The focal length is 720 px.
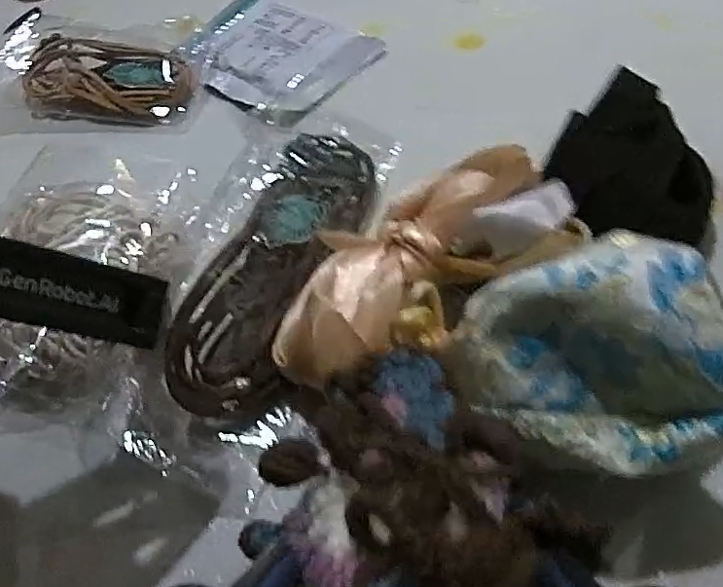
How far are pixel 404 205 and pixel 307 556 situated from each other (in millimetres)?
141

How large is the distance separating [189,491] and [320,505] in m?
0.111

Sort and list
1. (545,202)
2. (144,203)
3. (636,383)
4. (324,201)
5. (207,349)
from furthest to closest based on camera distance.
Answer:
(144,203)
(324,201)
(207,349)
(545,202)
(636,383)

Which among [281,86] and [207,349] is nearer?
[207,349]

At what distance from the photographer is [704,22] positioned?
0.321 m

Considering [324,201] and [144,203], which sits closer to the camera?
[324,201]

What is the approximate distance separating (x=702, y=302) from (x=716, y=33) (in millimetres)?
223

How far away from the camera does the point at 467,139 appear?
29.3 centimetres

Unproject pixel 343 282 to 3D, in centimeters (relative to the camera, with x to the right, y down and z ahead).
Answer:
(-0.5, -0.3, 21.1)

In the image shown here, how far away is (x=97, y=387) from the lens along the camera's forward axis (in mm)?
243

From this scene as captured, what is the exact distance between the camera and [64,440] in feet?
0.802

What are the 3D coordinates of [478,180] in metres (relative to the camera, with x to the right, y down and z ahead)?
(0.036, -0.036, 0.225)

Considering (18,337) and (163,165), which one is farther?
(163,165)

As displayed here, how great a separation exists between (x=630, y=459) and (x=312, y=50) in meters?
0.249

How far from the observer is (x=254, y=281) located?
9.73 inches

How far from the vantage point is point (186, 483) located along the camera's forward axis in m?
0.224

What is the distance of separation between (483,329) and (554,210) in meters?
0.060

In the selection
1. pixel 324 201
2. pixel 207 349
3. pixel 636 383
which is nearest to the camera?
pixel 636 383

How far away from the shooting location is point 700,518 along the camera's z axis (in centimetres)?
18.7

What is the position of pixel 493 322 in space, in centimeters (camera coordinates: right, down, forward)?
(3.2, 0.7, 17.2)

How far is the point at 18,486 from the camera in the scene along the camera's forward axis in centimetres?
23.7

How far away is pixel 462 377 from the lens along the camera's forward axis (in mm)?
176

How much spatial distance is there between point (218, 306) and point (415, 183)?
0.303ft
